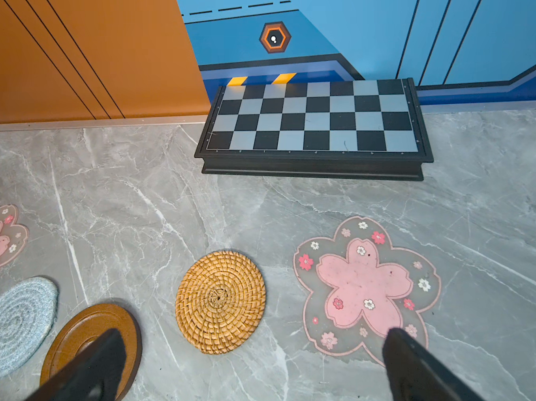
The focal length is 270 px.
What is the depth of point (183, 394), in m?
0.270
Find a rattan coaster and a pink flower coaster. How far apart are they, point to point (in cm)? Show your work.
Rattan coaster: at (220, 291), depth ≈ 31.4 cm
Pink flower coaster: at (371, 283), depth ≈ 29.6 cm
Gap in the image plane ≈ 17.0 cm
Depth gap = 31.4 - 29.6 = 1.8 cm
Total distance = √(gap in the image plane² + depth gap²) = √(17.0² + 1.8²) = 17.1 cm
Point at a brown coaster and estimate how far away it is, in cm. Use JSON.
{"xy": [102, 318], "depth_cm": 31.6}
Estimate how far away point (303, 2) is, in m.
0.361
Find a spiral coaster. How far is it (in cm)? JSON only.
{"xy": [15, 324], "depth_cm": 33.5}
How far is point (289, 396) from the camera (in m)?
0.254
